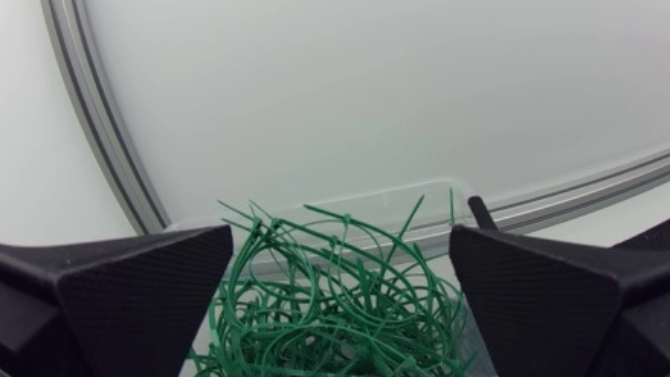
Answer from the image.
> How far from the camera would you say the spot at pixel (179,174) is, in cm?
about 43.8 centimeters
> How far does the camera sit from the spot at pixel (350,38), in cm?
about 34.4 centimeters
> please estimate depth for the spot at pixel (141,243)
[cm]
about 6.8 centimeters
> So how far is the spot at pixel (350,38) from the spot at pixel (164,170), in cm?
about 29.9 centimeters
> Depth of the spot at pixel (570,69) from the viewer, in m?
about 0.348 meters
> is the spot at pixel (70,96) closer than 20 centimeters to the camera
nope
